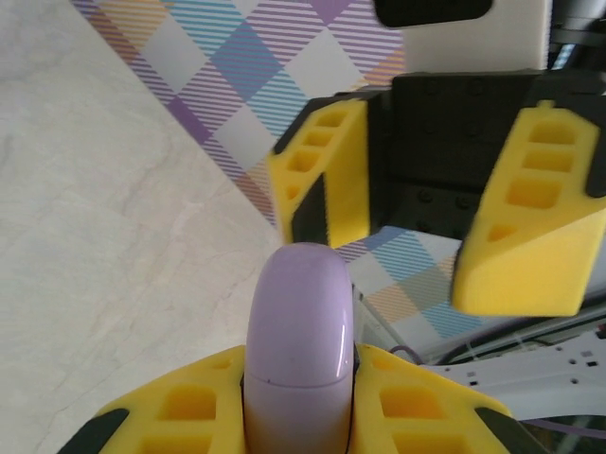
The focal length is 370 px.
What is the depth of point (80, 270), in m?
0.352
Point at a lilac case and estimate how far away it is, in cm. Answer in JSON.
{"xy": [301, 341], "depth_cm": 6.1}
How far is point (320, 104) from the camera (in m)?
0.141
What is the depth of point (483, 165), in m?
0.143
